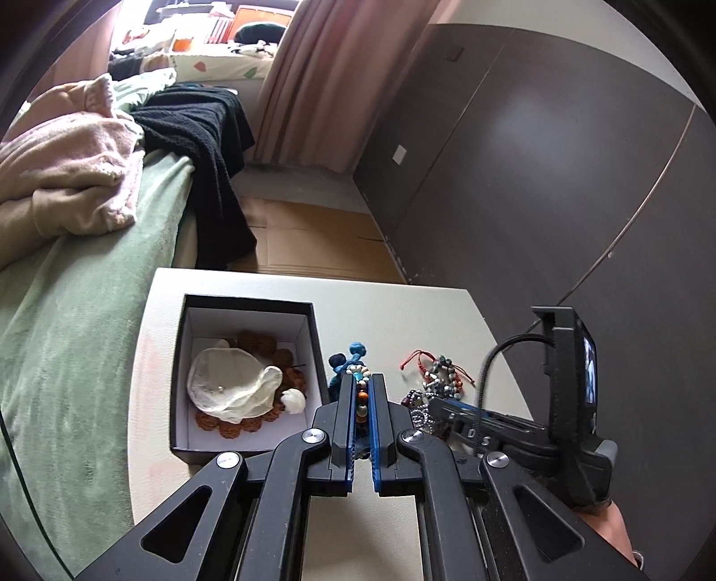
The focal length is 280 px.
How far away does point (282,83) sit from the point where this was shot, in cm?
It's roughly 95.3 cm from the lens.
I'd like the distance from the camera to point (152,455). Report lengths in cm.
Its depth is about 13.7 cm.
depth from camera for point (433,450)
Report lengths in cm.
I'd say 7.2 cm.
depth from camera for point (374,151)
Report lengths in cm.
It's about 137.5 cm away.
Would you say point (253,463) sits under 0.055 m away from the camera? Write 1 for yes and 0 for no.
0
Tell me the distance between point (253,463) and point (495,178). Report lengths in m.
About 0.912 m.
